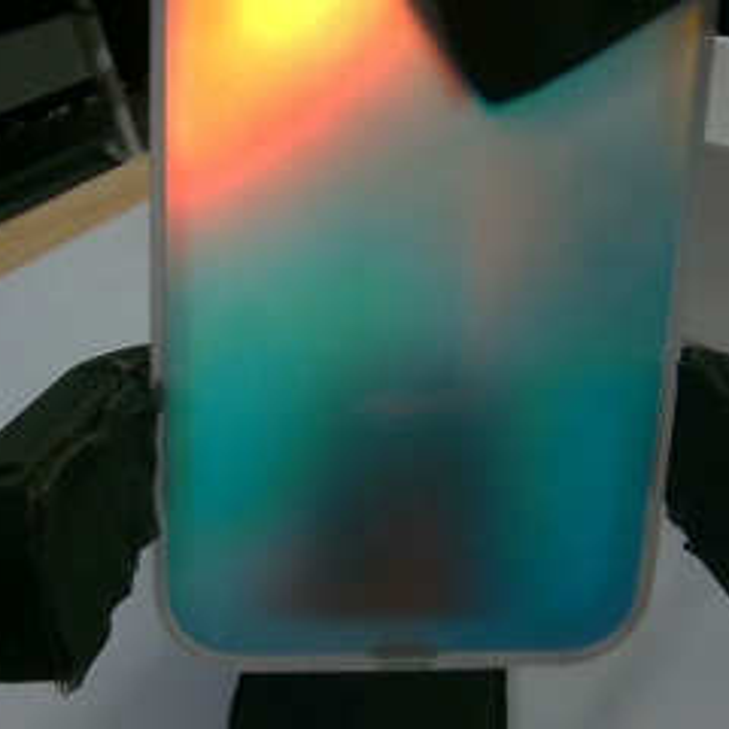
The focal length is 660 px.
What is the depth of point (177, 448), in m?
0.093
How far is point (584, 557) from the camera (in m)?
0.093
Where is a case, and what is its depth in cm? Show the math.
Location: (423, 350)
Opposite edges: (153, 335), (675, 335)
Size in pixels = 675 - 153 = 522 px
Actual size ≈ 7.2 cm
Depth = focal length · actual size / size in pixels = 660 · 7.2 / 522 = 9.1 cm
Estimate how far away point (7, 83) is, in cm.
154.0
